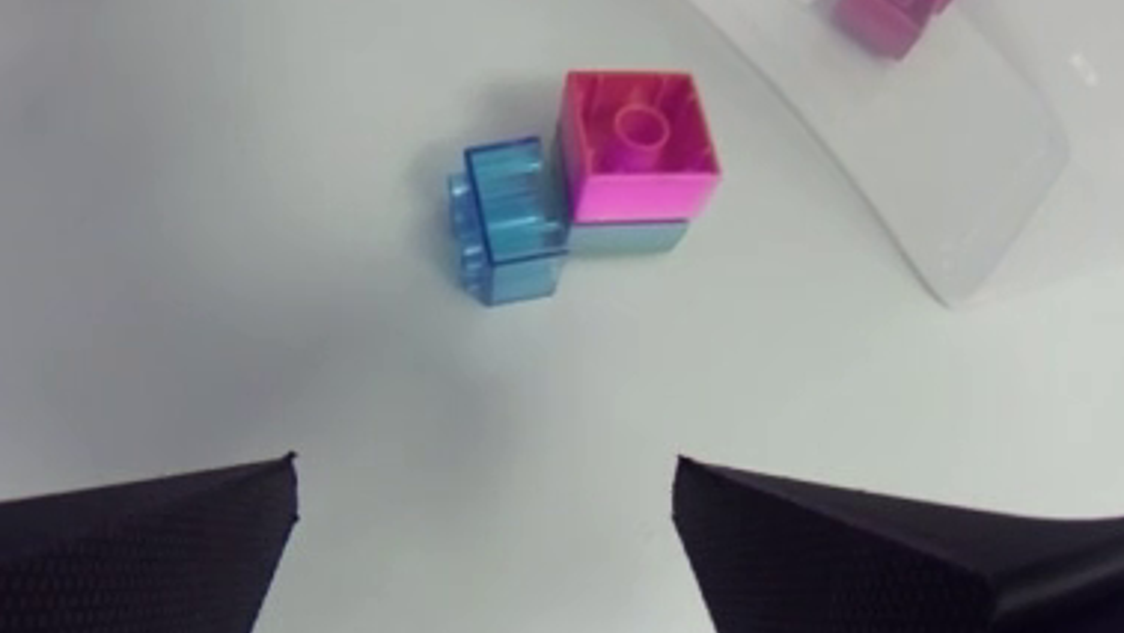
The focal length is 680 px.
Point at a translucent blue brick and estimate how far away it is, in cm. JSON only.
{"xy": [509, 188], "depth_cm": 15.9}
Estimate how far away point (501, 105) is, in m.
0.200
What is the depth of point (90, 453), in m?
0.164
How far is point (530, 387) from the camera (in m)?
0.175
